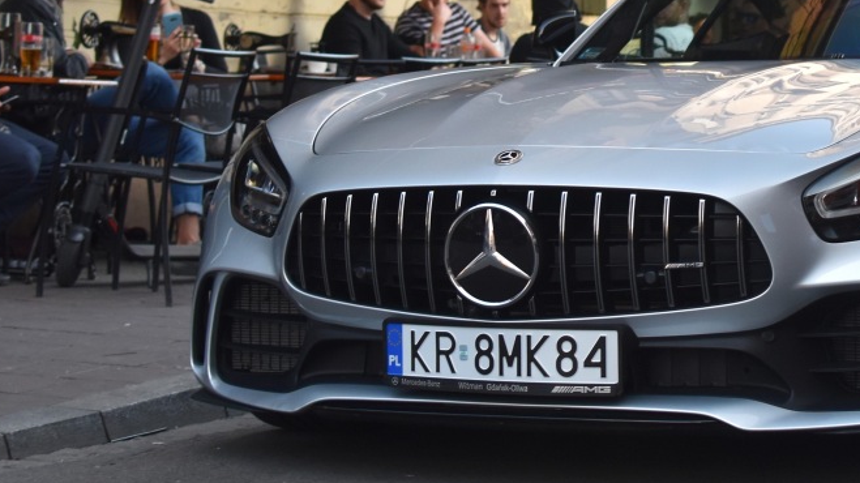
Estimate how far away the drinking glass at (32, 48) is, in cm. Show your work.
Opposite edges: (31, 21), (33, 76)
Physical span ≈ 22.9 cm
Apparent span = √((33 − 31)² + (76 − 21)²) = 55 px
Focal length ≈ 2290 px
Depth = focal length × physical span ÷ apparent span = 2290 × 22.9 ÷ 55 = 953.5 cm
